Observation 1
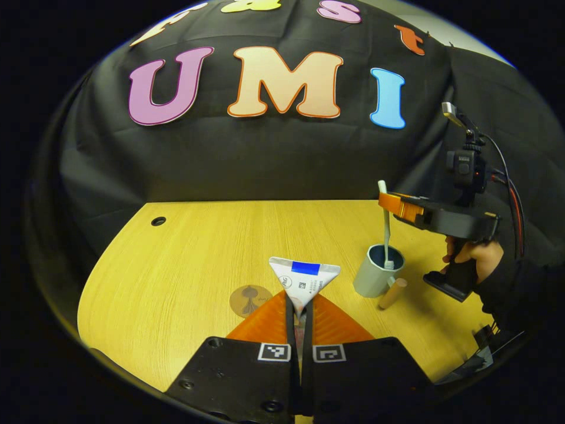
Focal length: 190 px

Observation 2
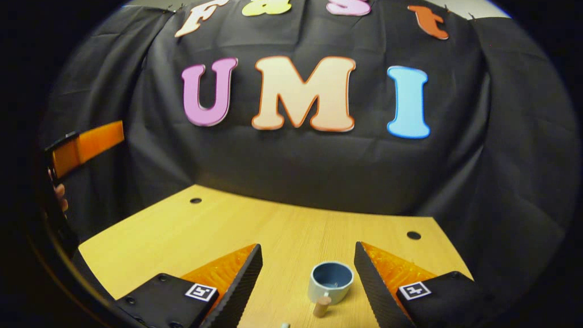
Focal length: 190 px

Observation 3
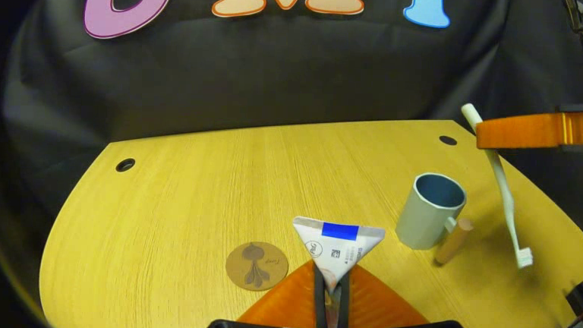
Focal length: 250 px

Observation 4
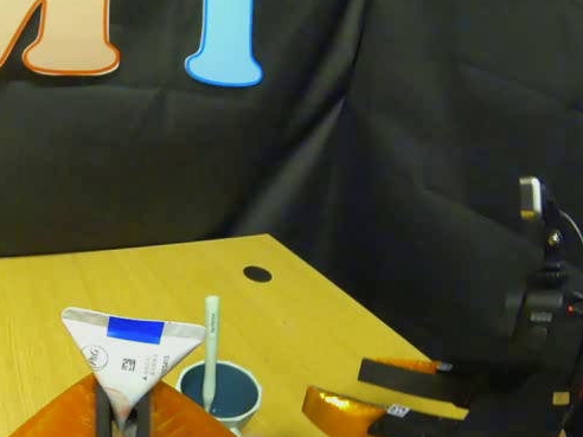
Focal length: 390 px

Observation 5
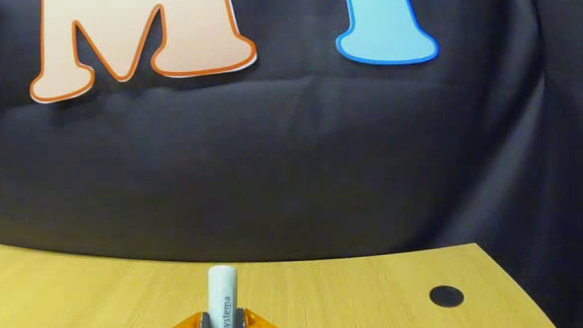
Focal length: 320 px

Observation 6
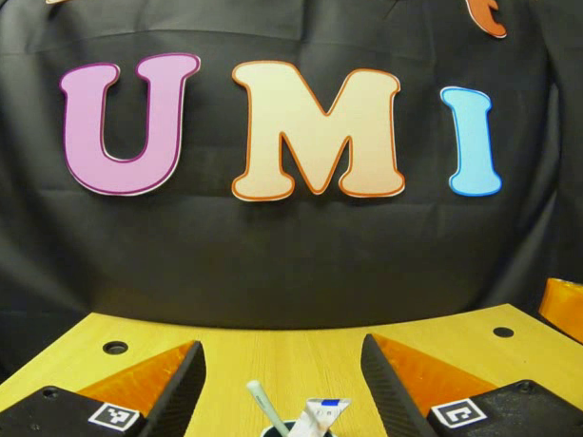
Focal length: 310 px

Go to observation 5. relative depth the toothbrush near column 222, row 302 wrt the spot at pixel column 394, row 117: -34.0 centimetres
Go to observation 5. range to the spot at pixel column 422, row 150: 48.1 centimetres
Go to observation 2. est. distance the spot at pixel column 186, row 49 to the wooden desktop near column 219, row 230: 81.5 centimetres
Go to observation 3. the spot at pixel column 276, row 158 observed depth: 44.8 centimetres
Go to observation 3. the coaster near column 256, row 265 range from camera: 25.1 centimetres
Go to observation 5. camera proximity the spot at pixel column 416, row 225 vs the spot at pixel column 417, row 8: The spot at pixel column 417, row 8
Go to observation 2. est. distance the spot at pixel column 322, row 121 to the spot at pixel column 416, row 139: 35.8 centimetres
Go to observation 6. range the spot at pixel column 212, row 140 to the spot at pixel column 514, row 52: 93.4 centimetres
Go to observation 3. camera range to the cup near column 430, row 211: 21.4 centimetres
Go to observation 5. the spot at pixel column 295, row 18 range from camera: 42.2 centimetres
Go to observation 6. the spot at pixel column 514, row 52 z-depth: 60.4 centimetres
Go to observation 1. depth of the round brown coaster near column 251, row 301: 26.9 centimetres
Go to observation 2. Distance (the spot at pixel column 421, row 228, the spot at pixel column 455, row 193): 25.0 centimetres
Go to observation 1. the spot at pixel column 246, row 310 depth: 25.3 centimetres
